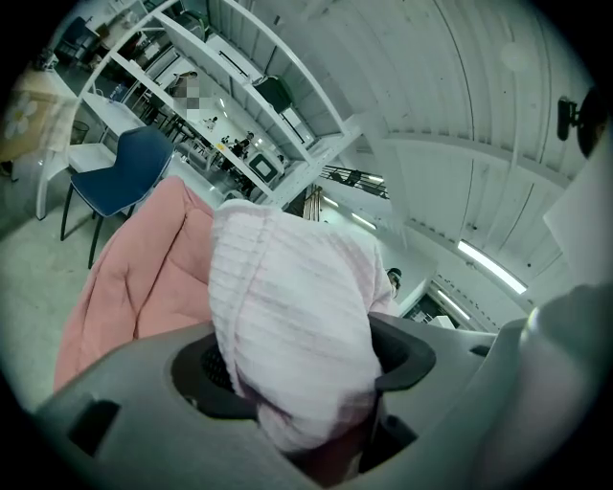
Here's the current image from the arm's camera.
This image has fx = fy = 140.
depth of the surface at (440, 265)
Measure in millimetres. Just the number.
2866

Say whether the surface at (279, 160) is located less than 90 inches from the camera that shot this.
Yep

